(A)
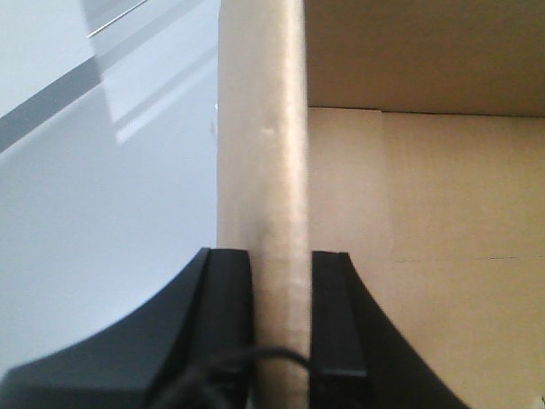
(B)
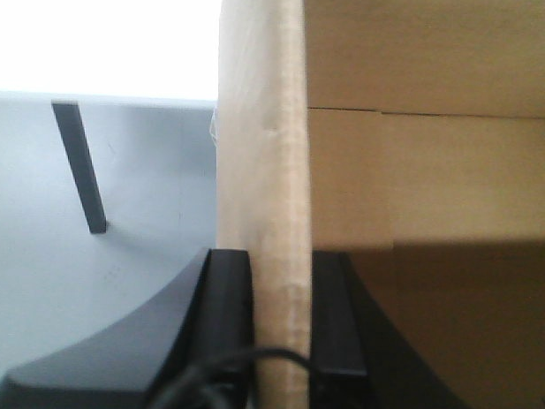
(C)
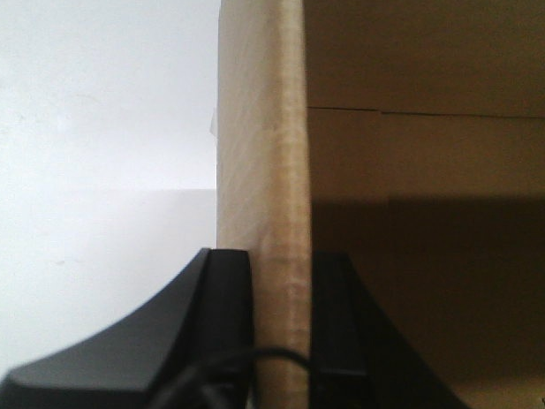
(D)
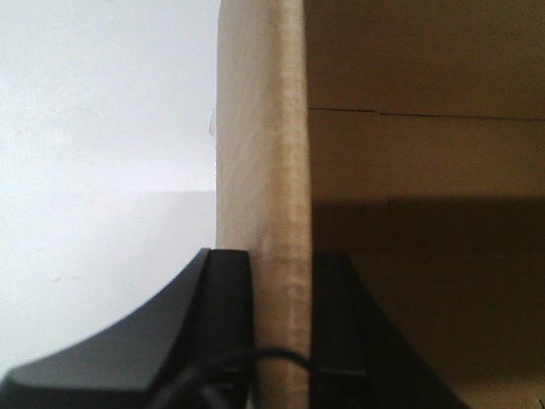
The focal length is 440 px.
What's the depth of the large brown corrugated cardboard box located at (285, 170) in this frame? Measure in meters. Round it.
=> 0.09m.
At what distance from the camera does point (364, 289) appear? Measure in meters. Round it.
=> 0.10m.
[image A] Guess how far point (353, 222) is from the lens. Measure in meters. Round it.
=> 0.33m.
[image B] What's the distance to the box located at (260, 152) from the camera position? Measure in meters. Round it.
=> 0.11m.
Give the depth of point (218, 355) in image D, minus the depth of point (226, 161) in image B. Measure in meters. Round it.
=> -0.10m.
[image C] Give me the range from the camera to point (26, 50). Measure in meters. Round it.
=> 0.40m.
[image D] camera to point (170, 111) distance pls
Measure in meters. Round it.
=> 0.41m.
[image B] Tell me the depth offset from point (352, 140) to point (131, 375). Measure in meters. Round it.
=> -0.31m.
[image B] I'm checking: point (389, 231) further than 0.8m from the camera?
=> No.
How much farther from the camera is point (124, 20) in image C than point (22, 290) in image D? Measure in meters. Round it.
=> 0.08m.
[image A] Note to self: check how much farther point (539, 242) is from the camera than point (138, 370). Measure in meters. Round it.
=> 0.31m.
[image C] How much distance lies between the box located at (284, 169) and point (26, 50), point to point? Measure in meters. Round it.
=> 0.41m.
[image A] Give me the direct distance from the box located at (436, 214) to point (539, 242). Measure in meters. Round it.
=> 0.10m.
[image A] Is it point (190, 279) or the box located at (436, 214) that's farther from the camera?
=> The box located at (436, 214).
